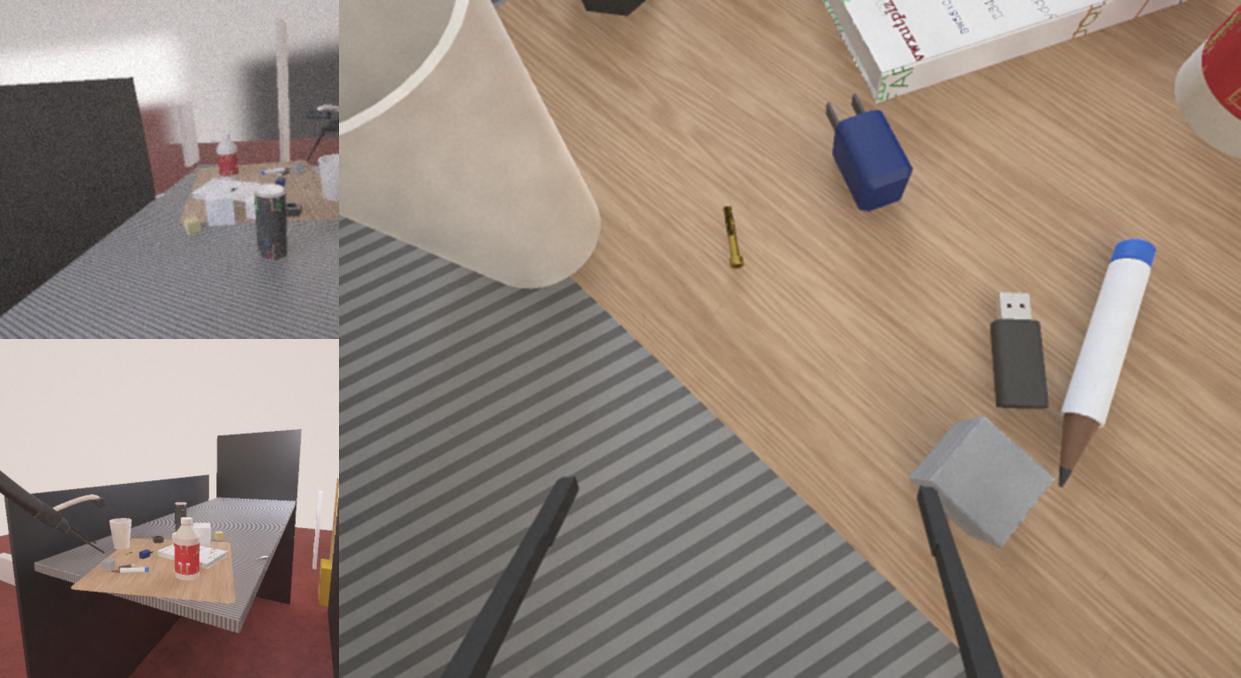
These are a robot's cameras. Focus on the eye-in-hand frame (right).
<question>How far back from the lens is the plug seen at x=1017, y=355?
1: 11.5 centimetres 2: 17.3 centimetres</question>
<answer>2</answer>
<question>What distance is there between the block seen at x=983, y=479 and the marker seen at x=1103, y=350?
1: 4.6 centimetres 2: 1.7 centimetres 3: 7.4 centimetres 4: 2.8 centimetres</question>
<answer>3</answer>
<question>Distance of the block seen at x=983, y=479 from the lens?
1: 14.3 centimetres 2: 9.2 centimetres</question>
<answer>1</answer>
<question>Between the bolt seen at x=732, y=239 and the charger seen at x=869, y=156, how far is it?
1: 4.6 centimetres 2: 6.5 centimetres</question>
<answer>2</answer>
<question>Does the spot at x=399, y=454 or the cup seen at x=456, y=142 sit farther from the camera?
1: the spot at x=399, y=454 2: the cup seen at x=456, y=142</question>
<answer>1</answer>
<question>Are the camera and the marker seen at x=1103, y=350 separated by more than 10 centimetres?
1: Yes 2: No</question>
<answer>1</answer>
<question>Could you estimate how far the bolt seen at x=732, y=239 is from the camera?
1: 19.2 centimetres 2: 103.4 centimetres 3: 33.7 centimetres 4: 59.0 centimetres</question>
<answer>1</answer>
